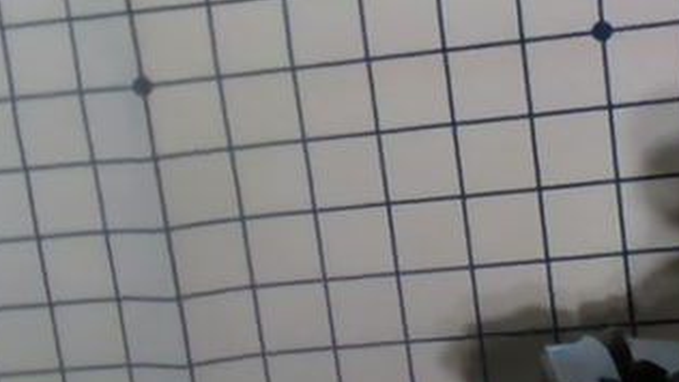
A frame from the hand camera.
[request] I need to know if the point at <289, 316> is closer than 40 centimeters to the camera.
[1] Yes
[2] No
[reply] [1]
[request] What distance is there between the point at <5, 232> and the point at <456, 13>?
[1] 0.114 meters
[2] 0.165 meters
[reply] [2]
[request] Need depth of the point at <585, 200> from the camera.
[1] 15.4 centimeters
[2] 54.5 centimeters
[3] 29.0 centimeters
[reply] [3]
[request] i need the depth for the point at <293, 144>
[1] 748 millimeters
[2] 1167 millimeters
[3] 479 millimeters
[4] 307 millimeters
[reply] [4]
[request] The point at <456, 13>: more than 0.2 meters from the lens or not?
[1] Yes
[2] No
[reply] [1]
